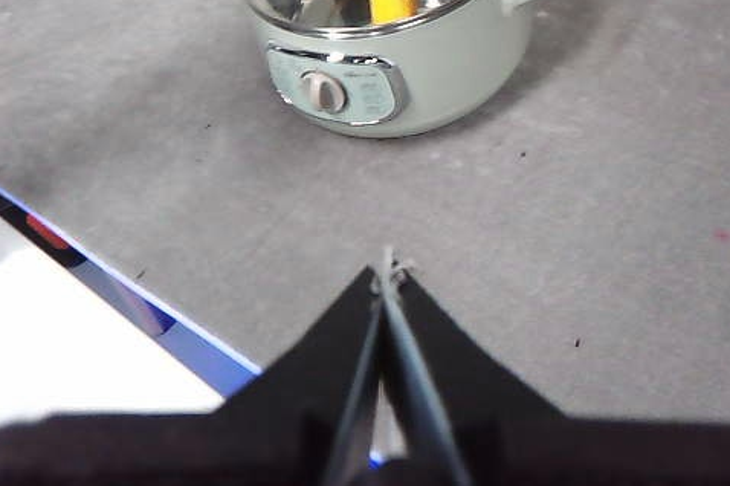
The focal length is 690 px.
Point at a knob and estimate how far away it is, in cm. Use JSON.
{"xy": [326, 93], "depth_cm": 52.3}
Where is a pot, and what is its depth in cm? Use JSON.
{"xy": [364, 75], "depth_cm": 50.8}
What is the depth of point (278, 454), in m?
0.054
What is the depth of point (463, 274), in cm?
50.9
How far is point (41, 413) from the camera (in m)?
0.534
